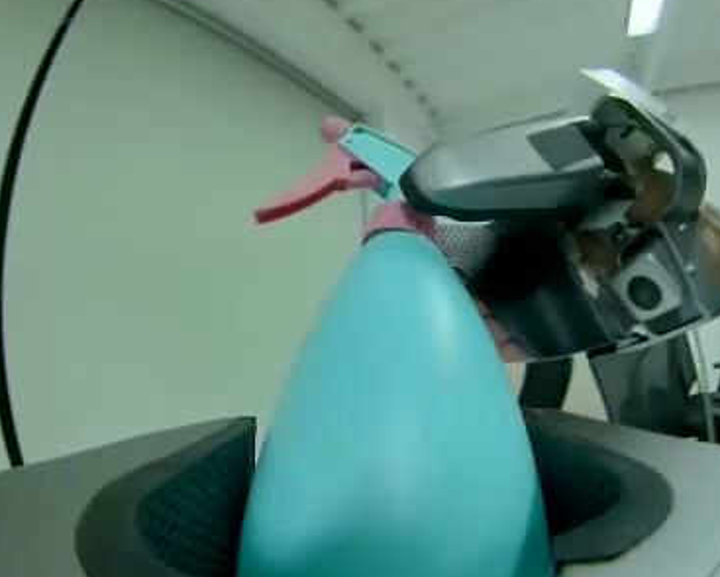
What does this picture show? A teal spray bottle with a pink trigger stands between dark gripper fingers, with a grey and black mechanical device beside its neck in a pale room.
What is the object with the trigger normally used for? It is used for spraying liquid, such as water or cleaner.
Tell me how far it is between the bottle at (399, 473) and point (218, 167). In cm, please. Return JSON. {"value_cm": 131.8}
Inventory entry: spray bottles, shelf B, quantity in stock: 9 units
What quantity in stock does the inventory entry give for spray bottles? 9 units
Camera-to-bottle at (399, 473) range in cm? Return JSON. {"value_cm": 6.5}
